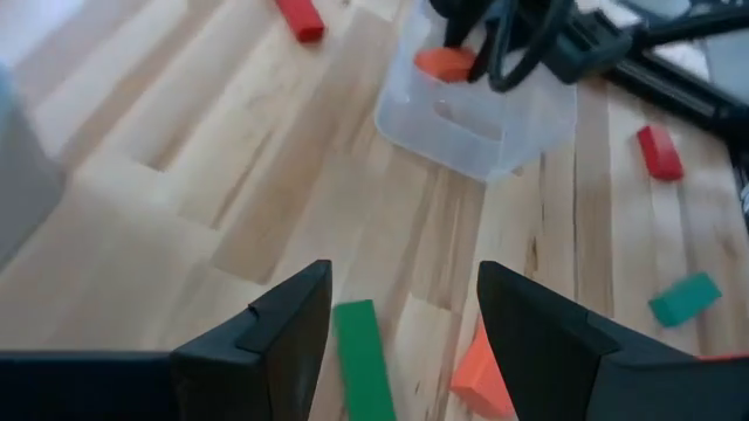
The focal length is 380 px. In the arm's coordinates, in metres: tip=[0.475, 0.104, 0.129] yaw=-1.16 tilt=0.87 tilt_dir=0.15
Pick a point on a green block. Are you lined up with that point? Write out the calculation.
Green block: at (364, 365)
Spot straight below the gripper: (328, 349)
Error right in the image ~ 0.019 m
Error up in the image ~ -0.009 m
Image right, in the arm's axes = (cos(yaw), sin(yaw)) = (cos(-1.16), sin(-1.16)) = (0.399, -0.917)
Image up, in the arm's axes = (-sin(yaw), cos(yaw)) = (0.917, 0.399)
Move = error right * image right + error up * image up = 0.019 * (0.399, -0.917) + (-0.009) * (0.917, 0.399) = (-0.001, -0.021) m
New position = tip + move = (0.475, 0.104) + (-0.001, -0.021) = (0.474, 0.083) m
Length of the move = sqrt((-0.001)**2 + (-0.021)**2) = 0.021 m
Lined up (within 0.02 m)? 0.021 >= 0.02, so no
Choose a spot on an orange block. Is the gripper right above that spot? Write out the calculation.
Orange block: at (480, 373)
Spot straight below the gripper: (328, 349)
Error right in the image ~ 0.087 m
Error up in the image ~ -0.014 m
Image right, in the arm's axes = (cos(yaw), sin(yaw)) = (cos(-1.16), sin(-1.16)) = (0.399, -0.917)
Image up, in the arm's axes = (-sin(yaw), cos(yaw)) = (0.917, 0.399)
Move = error right * image right + error up * image up = 0.087 * (0.399, -0.917) + (-0.014) * (0.917, 0.399) = (0.022, -0.085) m
New position = tip + move = (0.475, 0.104) + (0.022, -0.085) = (0.497, 0.019) m
Length of the move = sqrt(0.022**2 + (-0.085)**2) = 0.088 m
Lined up (within 0.02 m)? 0.088 >= 0.02, so no
